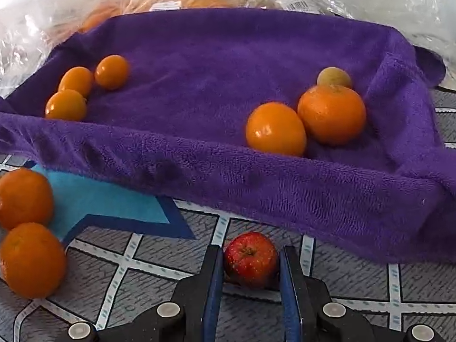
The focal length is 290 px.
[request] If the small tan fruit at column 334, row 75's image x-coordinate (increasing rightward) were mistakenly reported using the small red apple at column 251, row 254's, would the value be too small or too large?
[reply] Too small
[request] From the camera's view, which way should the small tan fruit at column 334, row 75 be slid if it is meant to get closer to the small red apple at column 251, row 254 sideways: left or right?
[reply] Left
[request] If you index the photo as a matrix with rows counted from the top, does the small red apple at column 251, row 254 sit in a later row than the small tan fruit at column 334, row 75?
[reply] Yes
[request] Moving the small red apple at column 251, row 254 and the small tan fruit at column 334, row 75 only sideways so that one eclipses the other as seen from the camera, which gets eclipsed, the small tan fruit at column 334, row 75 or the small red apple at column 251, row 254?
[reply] The small tan fruit
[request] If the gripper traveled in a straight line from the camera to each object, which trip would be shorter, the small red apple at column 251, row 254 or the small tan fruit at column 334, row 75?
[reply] The small red apple
